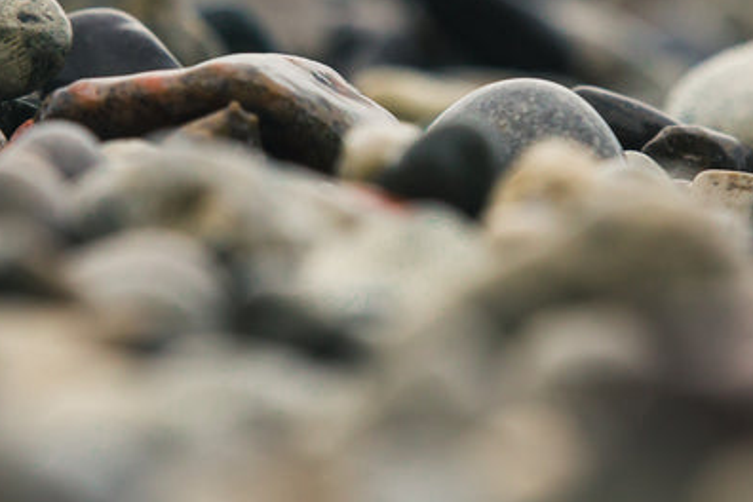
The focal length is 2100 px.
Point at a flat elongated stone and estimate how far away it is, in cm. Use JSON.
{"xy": [215, 84], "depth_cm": 32.8}
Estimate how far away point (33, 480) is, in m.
0.19
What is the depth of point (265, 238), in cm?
25.9
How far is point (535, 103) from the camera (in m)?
0.33
